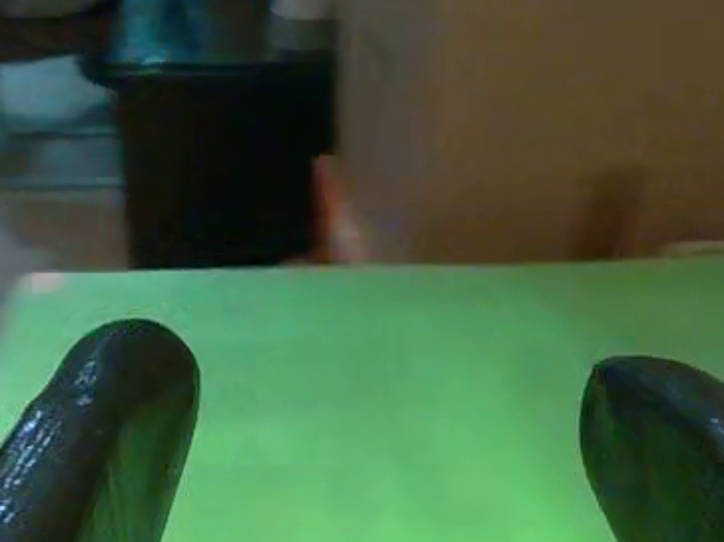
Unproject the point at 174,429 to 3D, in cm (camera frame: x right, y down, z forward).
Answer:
(-2.1, 1.8, 9.1)

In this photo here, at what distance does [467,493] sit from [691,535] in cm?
31.5

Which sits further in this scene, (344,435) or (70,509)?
(344,435)

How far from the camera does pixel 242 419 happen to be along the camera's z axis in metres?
0.42

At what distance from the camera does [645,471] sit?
8.9 cm

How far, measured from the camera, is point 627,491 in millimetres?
93

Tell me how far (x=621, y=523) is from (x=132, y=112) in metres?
0.88

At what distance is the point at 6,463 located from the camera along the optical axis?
0.07m

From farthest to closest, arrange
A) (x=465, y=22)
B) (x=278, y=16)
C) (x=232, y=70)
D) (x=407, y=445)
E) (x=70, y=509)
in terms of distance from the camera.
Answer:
(x=278, y=16) → (x=232, y=70) → (x=465, y=22) → (x=407, y=445) → (x=70, y=509)

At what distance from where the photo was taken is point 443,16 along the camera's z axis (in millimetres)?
552

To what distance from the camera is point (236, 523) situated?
1.152ft

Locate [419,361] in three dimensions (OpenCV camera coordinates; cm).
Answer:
(3.3, 5.4, 47.8)

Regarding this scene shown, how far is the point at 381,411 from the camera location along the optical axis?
43.4 centimetres

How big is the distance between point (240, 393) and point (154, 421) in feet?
1.18

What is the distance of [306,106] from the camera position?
92.7cm

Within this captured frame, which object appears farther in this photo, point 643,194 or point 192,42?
point 192,42

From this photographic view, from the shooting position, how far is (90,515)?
0.214 feet

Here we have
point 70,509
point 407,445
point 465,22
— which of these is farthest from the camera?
point 465,22

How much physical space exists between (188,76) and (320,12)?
0.25 m

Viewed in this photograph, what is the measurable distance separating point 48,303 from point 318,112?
0.50m

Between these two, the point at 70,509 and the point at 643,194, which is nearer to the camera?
the point at 70,509

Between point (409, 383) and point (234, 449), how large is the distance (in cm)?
11.3

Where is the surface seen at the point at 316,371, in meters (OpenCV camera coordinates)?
(-0.026, 0.058, 0.460)
